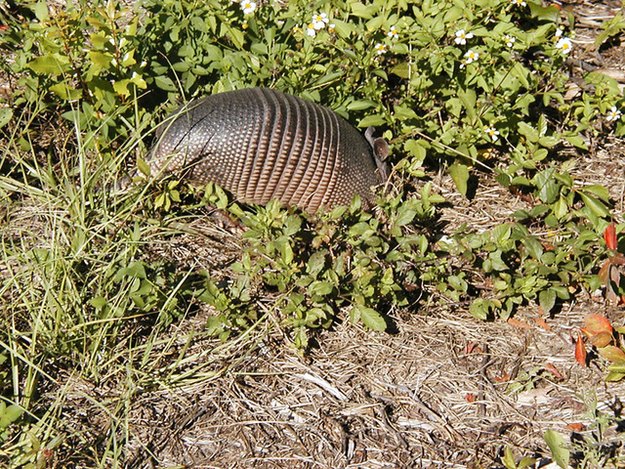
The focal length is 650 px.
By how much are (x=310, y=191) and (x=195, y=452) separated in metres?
1.96

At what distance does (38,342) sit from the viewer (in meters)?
3.05

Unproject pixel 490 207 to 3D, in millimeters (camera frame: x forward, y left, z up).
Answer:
(4164, -1146, 173)

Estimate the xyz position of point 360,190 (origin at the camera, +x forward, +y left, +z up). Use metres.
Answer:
(4.32, -0.32, 0.30)

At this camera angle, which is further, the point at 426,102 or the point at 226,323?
the point at 426,102

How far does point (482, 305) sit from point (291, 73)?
1.95 m

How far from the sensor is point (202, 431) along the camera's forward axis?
292cm

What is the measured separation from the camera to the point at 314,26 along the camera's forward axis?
402cm

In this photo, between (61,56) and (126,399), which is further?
(61,56)

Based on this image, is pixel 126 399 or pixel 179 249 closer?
pixel 126 399

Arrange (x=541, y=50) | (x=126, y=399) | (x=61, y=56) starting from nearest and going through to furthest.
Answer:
(x=126, y=399) < (x=61, y=56) < (x=541, y=50)

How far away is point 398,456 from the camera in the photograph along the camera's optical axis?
285 cm

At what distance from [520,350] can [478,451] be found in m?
0.69

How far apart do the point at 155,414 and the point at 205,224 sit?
133cm

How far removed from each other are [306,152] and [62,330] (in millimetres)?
1855

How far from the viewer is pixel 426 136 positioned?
408cm

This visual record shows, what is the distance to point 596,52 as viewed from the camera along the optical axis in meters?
4.76

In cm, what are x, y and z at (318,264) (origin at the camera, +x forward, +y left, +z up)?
(331, -3, -15)

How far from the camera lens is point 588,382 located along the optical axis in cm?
315

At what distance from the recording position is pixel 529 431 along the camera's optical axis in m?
2.95

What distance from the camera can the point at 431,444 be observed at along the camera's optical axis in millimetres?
2906

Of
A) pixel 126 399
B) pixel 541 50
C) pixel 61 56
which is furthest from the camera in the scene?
pixel 541 50

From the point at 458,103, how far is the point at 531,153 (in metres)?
0.56
